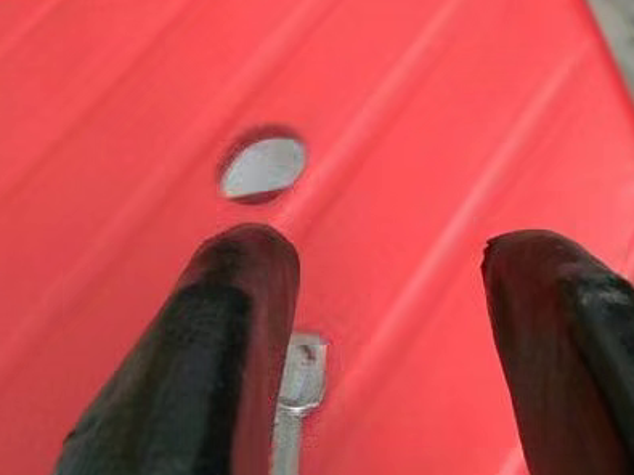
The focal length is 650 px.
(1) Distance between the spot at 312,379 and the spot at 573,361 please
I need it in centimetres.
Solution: 13.7 centimetres
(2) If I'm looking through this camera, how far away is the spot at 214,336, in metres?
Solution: 0.065 metres
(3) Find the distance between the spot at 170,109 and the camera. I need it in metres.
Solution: 0.246 metres
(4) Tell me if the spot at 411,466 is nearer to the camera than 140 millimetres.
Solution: No
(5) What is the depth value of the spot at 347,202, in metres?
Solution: 0.218 metres
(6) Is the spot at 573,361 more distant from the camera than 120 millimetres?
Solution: No
